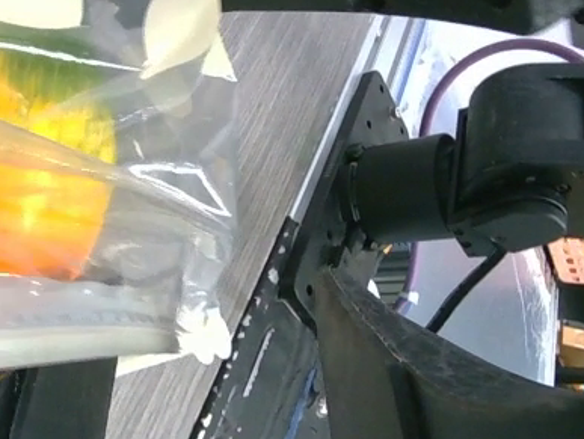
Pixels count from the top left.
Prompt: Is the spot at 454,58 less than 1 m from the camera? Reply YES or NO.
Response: YES

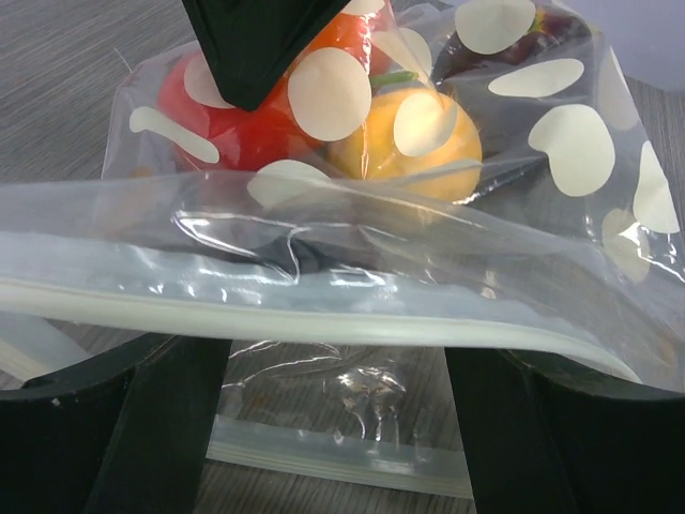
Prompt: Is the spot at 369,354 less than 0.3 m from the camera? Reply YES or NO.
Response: YES

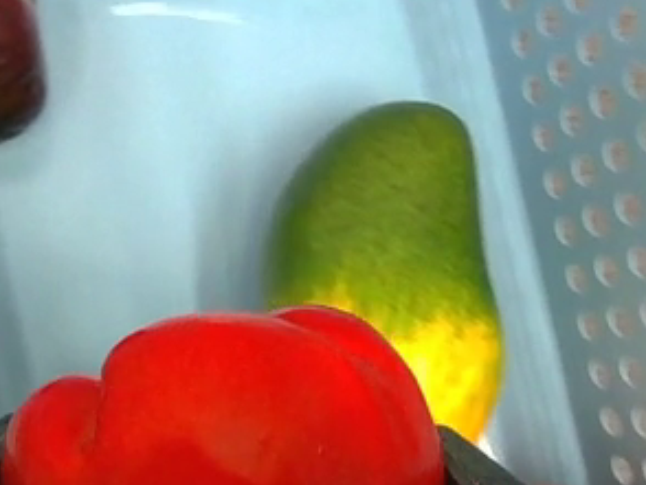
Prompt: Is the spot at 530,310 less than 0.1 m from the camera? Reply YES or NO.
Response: NO

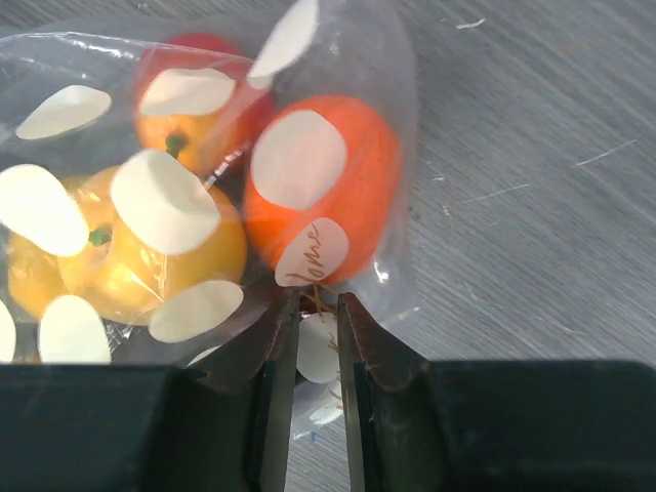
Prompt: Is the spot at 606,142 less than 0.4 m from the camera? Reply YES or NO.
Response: YES

